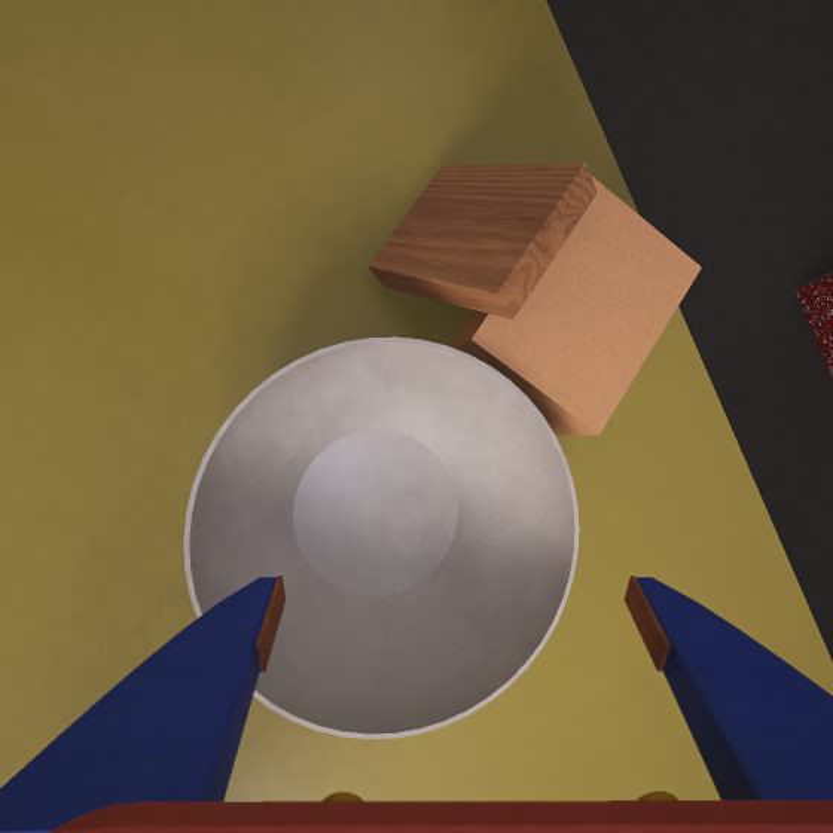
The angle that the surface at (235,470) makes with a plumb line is 28°.
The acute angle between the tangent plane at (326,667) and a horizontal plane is 60°.
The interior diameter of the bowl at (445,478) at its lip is 0.18 meters.
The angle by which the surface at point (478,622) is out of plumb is 34°.
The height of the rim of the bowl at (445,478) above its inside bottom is 0.07 meters.
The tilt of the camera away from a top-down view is 11°.
